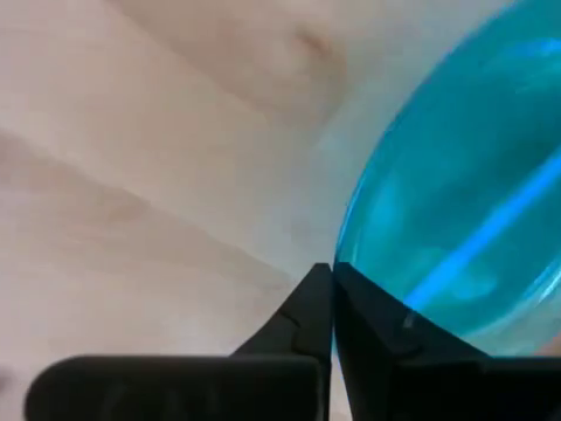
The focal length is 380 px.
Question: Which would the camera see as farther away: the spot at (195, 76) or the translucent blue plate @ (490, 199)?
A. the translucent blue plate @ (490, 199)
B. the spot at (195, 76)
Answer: A

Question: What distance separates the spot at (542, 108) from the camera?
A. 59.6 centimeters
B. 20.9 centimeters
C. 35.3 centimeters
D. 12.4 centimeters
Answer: D

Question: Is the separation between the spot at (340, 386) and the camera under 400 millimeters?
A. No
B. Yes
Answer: B

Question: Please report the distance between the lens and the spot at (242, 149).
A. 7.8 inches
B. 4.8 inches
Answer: B

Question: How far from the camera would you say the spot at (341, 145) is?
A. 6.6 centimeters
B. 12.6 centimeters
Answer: B

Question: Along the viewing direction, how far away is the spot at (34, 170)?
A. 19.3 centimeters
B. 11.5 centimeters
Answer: B

